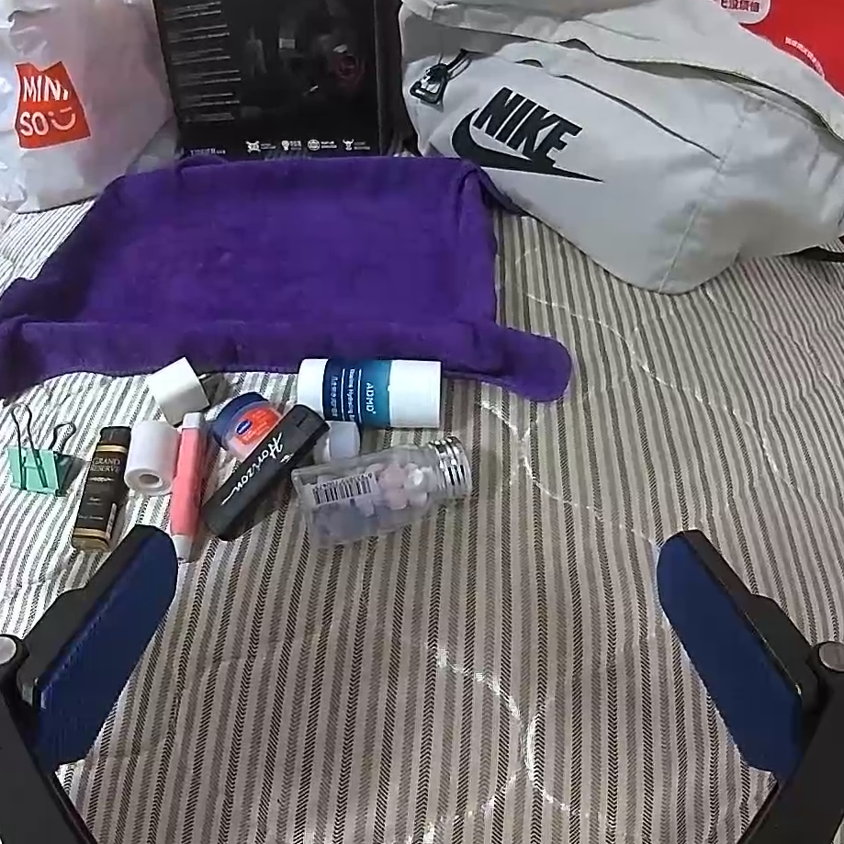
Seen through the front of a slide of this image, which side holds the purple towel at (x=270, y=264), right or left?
left
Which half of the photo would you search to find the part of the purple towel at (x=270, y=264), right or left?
left
